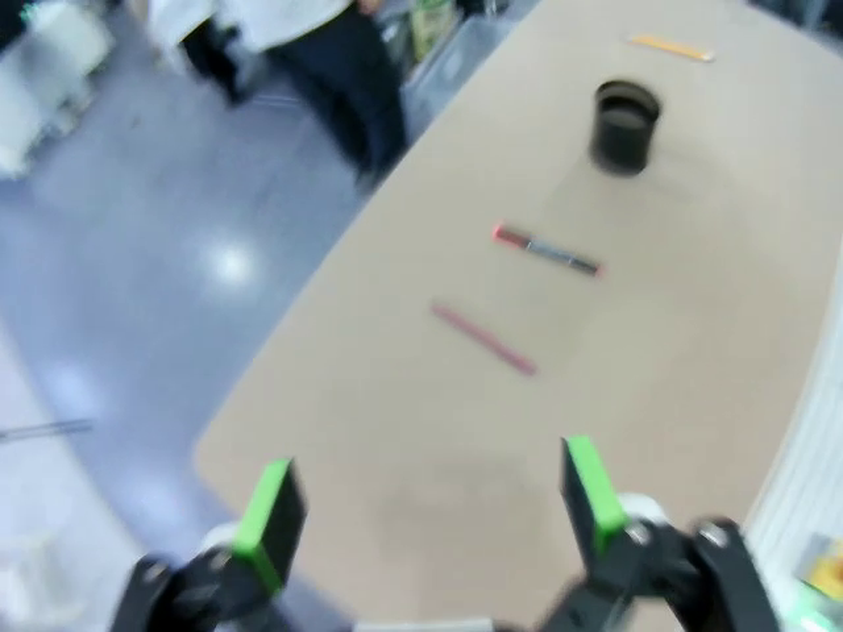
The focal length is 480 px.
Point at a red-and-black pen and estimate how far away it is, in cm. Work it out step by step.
Pixel: (502, 233)
Endpoints: (494, 229), (601, 270)
Size in the image = sqrt((601 - 494)**2 + (270 - 229)**2) = 115 px
Physical size ~ 13.8 cm
Depth = focal length * physical size / size in the image = 480 * 13.8 / 115 = 57.6 cm
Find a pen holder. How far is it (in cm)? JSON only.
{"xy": [627, 112], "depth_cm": 53.1}
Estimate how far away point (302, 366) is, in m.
0.573
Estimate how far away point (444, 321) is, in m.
0.553
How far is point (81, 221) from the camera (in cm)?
222.8
